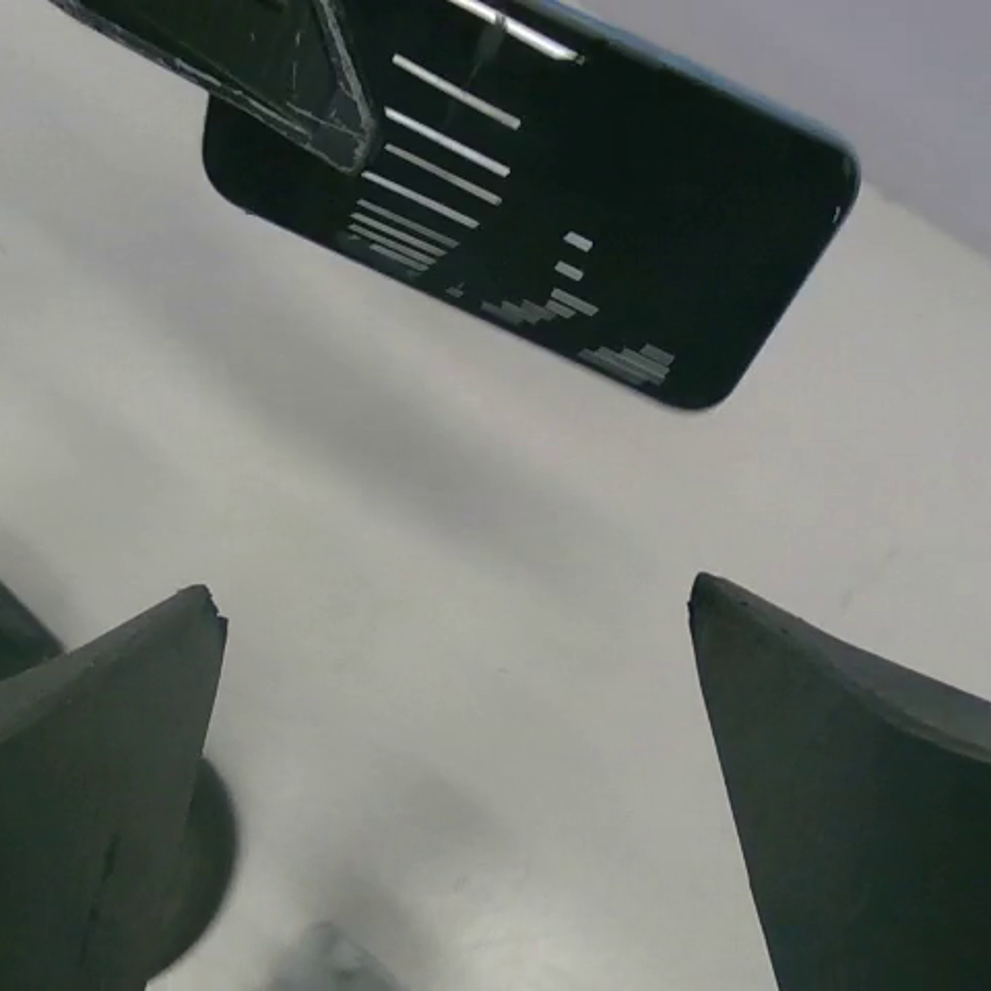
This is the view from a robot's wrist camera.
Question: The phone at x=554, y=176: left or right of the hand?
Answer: right

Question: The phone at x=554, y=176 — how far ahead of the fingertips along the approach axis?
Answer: 96 millimetres

